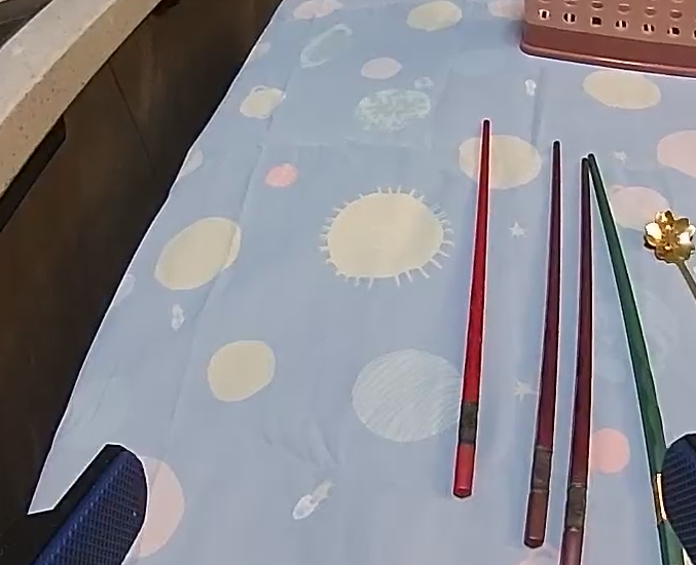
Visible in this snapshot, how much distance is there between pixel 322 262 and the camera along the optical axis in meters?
0.331

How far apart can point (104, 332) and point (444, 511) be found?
20.6cm

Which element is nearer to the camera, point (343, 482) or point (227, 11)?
point (343, 482)

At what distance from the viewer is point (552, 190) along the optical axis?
0.335 m

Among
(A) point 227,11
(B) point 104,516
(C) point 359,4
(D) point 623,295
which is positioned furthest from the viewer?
(A) point 227,11

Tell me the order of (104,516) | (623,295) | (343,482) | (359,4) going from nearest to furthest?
(104,516)
(343,482)
(623,295)
(359,4)

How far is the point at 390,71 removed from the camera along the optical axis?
1.465 ft

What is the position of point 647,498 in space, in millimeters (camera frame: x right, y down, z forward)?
(115, 86, 217)

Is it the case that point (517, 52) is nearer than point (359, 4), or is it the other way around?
point (517, 52)

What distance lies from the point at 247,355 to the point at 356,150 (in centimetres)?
15.7

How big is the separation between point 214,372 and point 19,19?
1.727 feet

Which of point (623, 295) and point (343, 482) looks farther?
point (623, 295)

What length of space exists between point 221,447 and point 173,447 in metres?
0.024

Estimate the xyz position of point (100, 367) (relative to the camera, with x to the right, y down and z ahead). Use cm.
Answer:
(-13.0, 4.5, 31.2)

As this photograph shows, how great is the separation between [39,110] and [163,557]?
356 millimetres

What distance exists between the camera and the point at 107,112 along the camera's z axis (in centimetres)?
55.4

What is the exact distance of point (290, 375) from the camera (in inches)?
11.34

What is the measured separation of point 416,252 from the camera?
32.4 cm

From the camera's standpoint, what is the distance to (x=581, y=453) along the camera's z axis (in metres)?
0.234

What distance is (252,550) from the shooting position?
235 millimetres

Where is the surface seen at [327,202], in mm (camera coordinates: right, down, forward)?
(-12, -46, 361)

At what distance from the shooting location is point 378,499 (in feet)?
0.789

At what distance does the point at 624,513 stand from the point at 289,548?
131 millimetres
